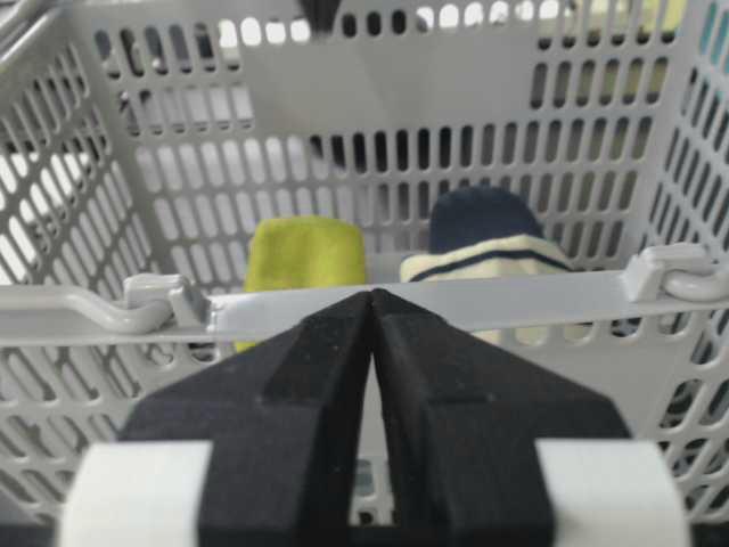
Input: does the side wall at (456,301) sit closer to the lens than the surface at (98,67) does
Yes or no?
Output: Yes.
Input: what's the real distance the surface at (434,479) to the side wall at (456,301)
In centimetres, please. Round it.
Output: The distance is about 13cm.
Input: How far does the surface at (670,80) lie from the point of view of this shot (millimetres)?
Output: About 441mm.
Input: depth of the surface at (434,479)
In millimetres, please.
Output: Its depth is about 79mm.
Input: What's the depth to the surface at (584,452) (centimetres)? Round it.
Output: The camera is 8cm from the surface at (584,452).
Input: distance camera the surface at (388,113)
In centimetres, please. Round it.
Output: Estimated at 45cm.
